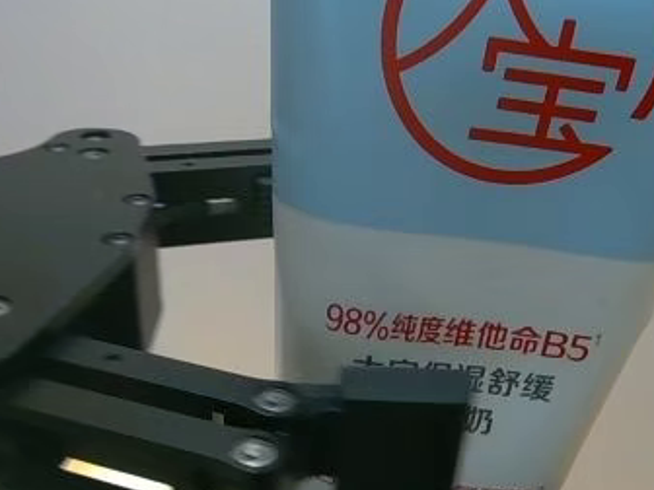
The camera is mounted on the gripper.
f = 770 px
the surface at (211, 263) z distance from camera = 0.48 m
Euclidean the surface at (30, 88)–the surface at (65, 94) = 0.04 m
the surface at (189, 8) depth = 0.43 m
